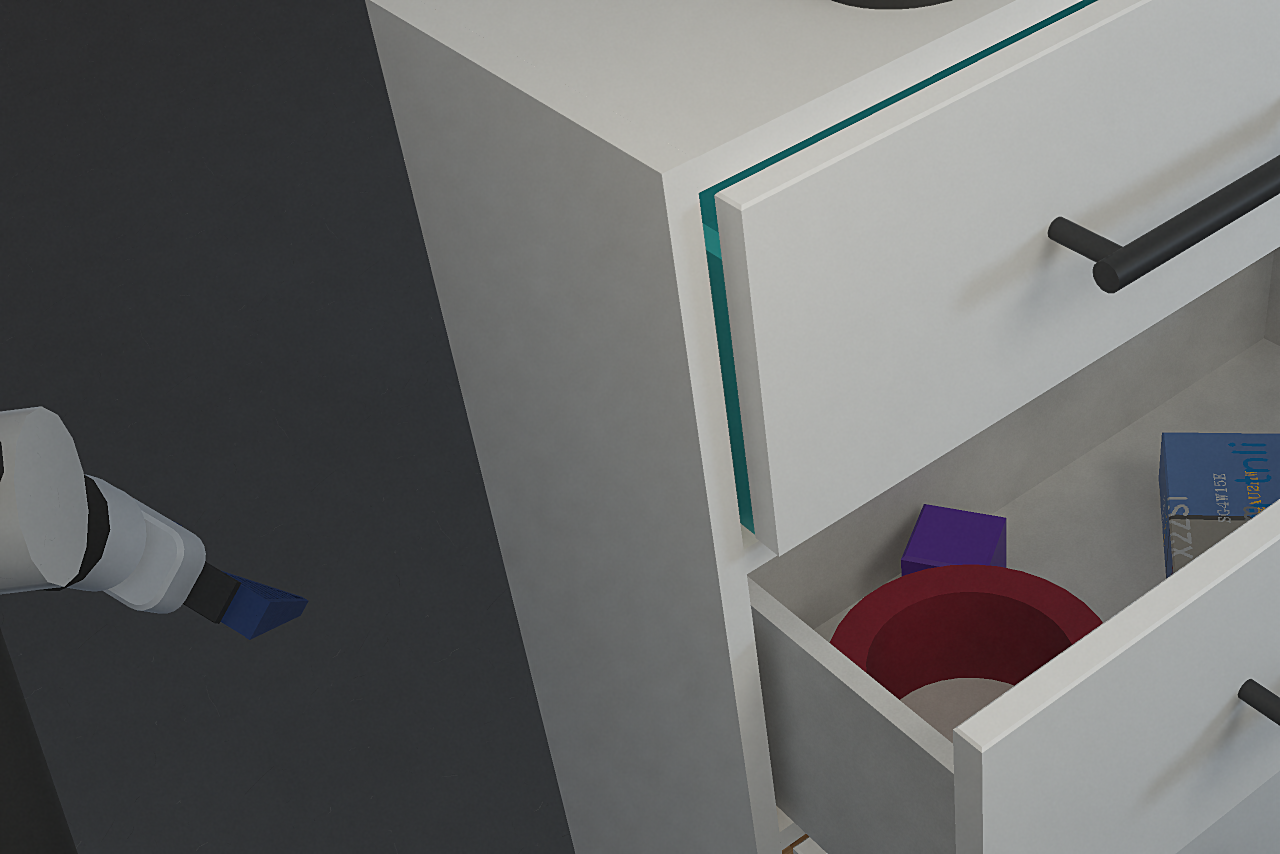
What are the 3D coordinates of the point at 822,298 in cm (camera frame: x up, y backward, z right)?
(3.7, -50.6, 5.3)

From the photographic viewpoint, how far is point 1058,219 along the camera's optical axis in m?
0.554

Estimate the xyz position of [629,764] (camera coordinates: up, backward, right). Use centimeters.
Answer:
(-14.1, -72.3, -0.4)

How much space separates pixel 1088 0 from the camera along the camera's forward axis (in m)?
0.783

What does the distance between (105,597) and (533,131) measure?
0.849 m

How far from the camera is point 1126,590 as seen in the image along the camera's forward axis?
2.351 ft

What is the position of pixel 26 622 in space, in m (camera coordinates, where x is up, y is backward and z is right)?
(-0.140, -1.247, -0.441)

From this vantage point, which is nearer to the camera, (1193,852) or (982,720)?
(982,720)

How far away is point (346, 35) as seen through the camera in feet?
6.365

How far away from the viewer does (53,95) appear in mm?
1918

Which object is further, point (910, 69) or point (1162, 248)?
point (1162, 248)

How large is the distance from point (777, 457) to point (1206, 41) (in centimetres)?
19.7

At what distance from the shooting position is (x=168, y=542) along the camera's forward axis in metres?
0.809

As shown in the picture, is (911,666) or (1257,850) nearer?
(911,666)

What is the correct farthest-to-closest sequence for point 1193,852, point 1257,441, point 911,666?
1. point 1193,852
2. point 1257,441
3. point 911,666

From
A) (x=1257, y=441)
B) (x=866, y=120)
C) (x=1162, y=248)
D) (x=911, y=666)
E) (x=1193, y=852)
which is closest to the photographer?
(x=866, y=120)

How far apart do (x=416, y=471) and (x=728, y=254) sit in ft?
2.829

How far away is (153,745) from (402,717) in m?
0.166

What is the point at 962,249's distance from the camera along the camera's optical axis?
0.534m

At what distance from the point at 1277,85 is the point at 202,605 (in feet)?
1.729

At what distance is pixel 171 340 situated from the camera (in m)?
1.507

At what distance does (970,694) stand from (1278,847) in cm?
34.2

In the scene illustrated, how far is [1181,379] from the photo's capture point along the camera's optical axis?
31.69 inches
